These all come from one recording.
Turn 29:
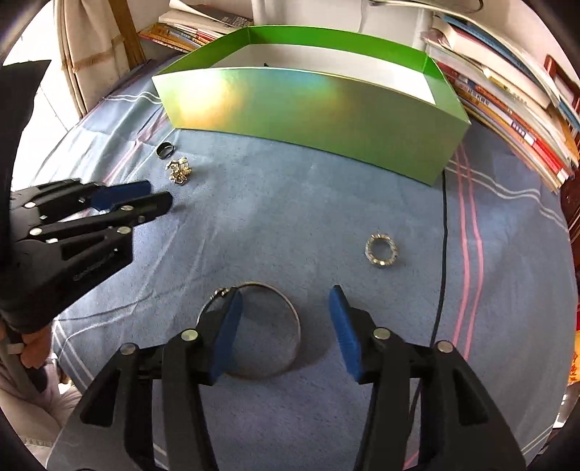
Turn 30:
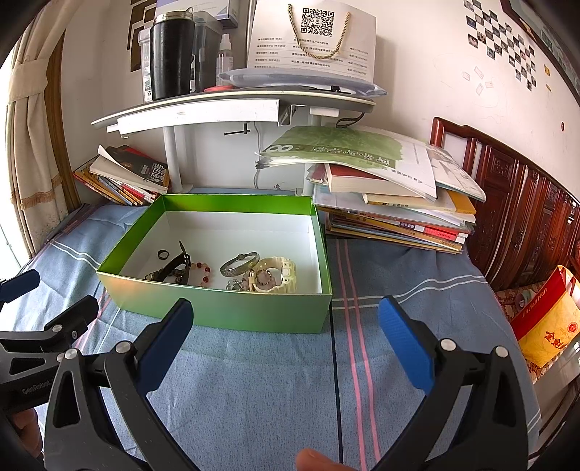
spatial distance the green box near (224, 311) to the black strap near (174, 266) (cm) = 12.8
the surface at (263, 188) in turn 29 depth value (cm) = 16.4
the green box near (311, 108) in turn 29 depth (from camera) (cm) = 14.3
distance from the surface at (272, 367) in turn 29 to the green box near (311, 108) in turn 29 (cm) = 17.2
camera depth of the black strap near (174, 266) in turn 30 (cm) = 28.9
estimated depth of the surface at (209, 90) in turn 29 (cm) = 15.1
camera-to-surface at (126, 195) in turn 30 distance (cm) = 43.7
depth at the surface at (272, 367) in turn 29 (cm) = 10.9
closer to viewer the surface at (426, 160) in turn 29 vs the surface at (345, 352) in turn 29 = surface at (345, 352) in turn 29
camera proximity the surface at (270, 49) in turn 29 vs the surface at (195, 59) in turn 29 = surface at (195, 59) in turn 29
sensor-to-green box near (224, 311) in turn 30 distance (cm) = 21.3
